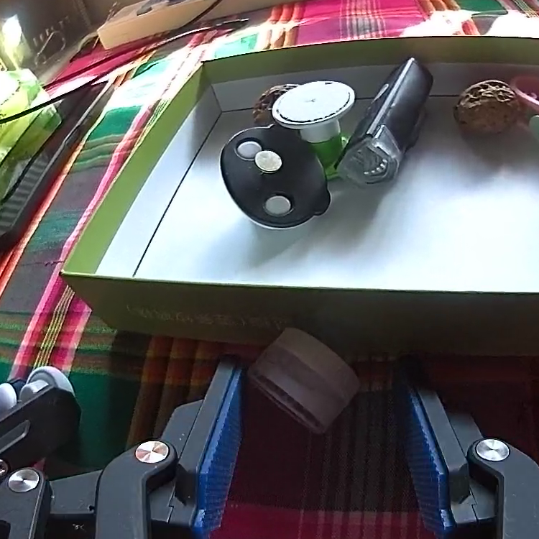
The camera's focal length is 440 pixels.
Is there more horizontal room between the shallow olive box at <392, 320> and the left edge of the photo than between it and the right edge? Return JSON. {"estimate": "yes"}
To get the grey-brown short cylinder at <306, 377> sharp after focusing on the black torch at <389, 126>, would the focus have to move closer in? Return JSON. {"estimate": "yes"}
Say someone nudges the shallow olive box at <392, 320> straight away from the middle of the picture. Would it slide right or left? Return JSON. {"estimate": "right"}
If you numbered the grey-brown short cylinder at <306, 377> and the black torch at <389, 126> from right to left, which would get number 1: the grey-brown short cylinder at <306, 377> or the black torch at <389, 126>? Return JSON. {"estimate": "the black torch"}
